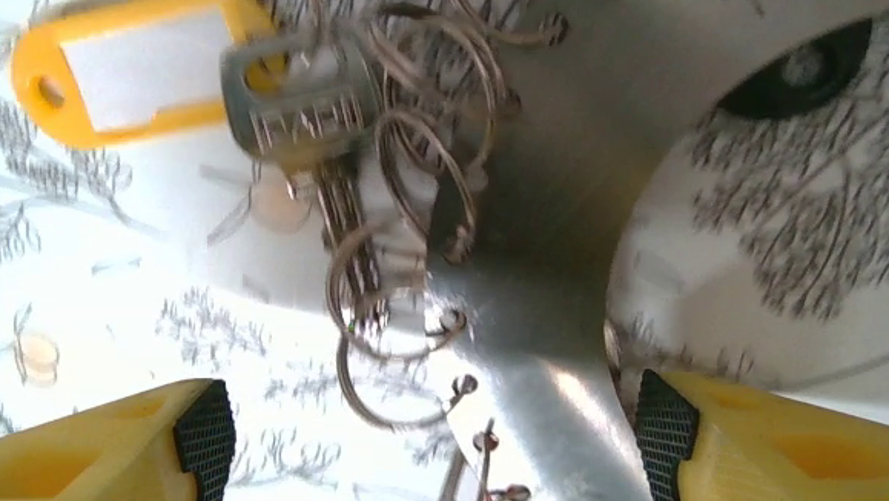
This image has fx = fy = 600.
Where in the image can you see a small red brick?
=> I don't see any small red brick in this image.
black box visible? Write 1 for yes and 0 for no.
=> 0
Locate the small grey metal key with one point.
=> 300,114
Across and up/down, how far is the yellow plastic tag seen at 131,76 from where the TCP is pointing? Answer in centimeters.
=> 5.1 cm to the left, then 4.4 cm up
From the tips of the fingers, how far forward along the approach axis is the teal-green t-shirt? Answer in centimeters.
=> I don't see any teal-green t-shirt in this image.
